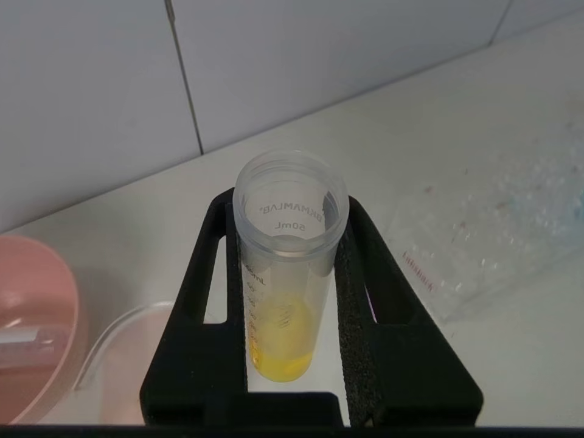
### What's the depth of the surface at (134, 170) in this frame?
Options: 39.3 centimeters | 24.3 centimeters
39.3 centimeters

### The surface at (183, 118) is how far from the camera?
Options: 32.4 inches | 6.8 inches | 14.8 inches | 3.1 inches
14.8 inches

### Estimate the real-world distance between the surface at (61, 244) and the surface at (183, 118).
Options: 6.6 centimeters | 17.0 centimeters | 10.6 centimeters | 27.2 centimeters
17.0 centimeters

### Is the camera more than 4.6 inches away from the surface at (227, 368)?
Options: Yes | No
No

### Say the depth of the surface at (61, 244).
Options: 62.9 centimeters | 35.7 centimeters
35.7 centimeters

